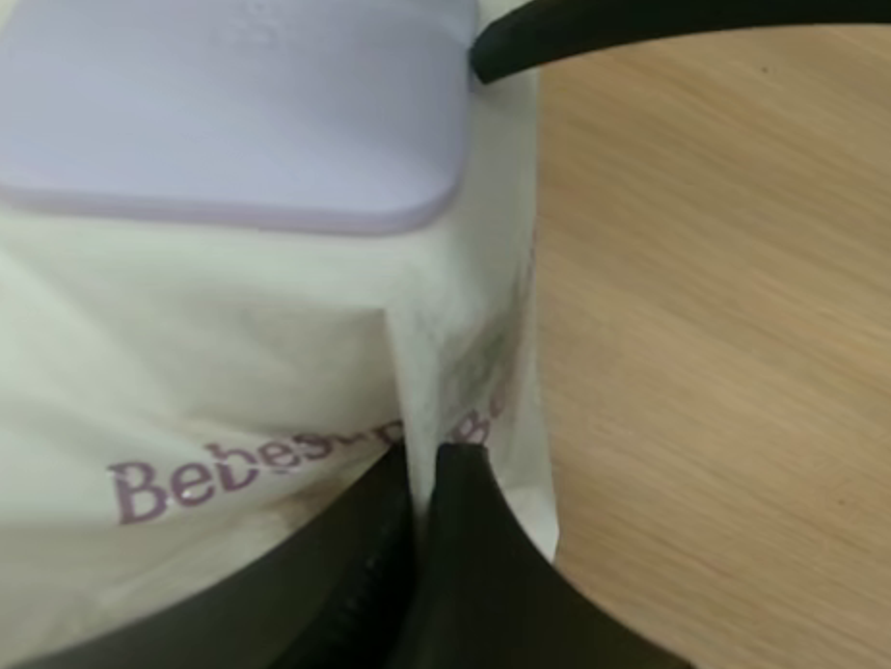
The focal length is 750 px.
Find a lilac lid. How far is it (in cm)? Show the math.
Position in the image: (238, 47)
Opposite edges: (9, 22), (466, 62)
Size in the image = √((466 − 9)² + (62 − 22)²) = 459 px
True size ≈ 8.2 cm
Depth = focal length × true size / size in the image = 750 × 8.2 / 459 = 13.4 cm
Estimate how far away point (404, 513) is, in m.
0.107
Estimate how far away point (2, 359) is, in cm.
11.9
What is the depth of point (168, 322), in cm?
12.1
